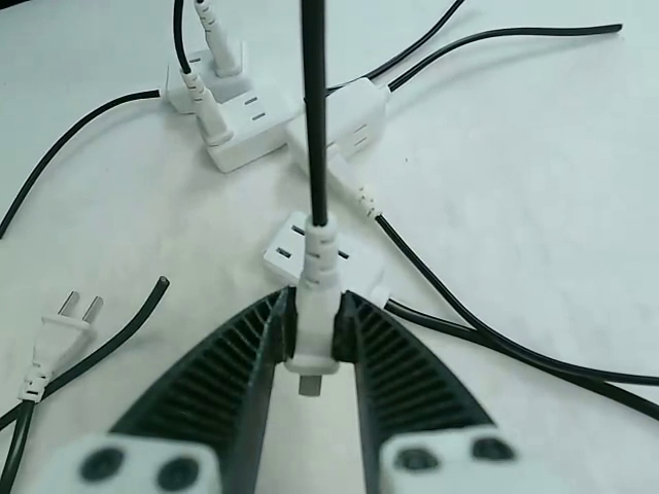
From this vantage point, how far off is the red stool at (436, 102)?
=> I don't see any red stool in this image.
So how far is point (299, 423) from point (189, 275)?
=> 8.8 centimetres
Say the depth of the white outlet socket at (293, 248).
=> Looks like 19.5 centimetres.
